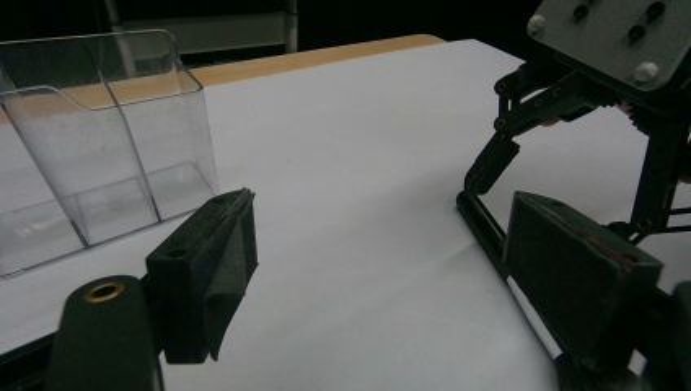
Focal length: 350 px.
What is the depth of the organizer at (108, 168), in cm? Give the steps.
Physical size ≈ 11.8 cm
Edge pixels: (93, 37), (110, 238)
Apparent size = sqrt((110 - 93)^2 + (238 - 37)^2) = 202 px
Distance from the camera = focal length * physical size / apparent size = 350 * 11.8 / 202 = 20.4 cm
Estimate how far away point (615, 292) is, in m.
0.066
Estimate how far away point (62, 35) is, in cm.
125.8
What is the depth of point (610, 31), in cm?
13.2
